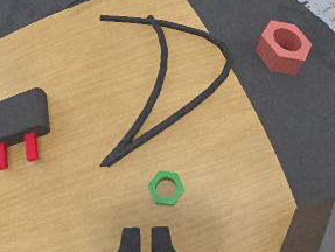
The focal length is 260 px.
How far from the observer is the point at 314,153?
14.2 cm

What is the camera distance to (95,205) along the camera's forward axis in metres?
0.130

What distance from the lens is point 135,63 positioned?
0.166m

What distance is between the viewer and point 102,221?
127 millimetres

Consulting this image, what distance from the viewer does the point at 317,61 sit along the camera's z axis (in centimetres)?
16.9

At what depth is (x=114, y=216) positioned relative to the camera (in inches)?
5.03

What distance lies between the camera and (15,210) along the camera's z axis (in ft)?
0.421

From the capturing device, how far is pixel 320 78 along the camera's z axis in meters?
0.163

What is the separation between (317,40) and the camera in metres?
0.178
